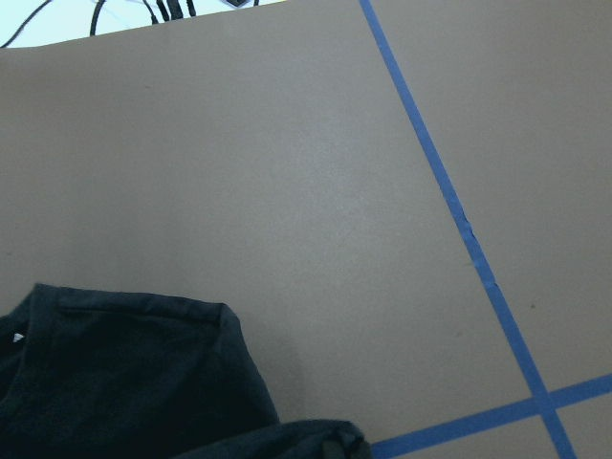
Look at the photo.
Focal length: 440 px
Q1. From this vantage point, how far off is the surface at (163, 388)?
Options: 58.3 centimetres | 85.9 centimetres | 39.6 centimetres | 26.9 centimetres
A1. 26.9 centimetres

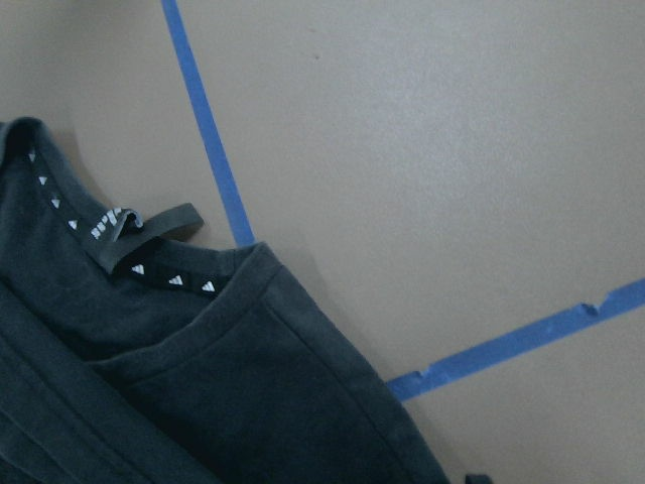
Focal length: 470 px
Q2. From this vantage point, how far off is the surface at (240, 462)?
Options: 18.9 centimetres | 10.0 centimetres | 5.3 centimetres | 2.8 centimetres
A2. 18.9 centimetres

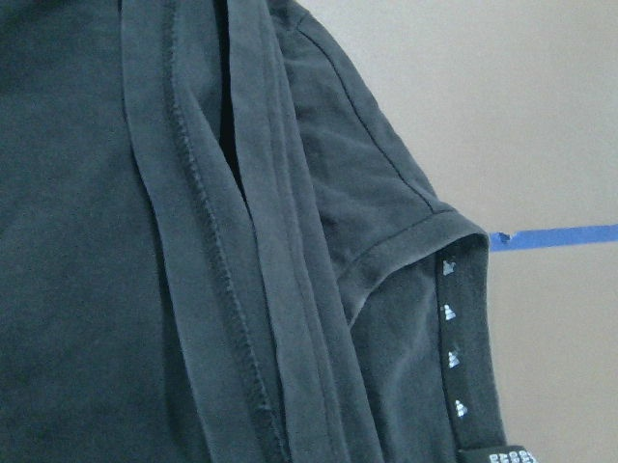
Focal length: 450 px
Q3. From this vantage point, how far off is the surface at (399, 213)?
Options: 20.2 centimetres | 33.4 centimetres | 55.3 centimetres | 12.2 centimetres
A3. 20.2 centimetres

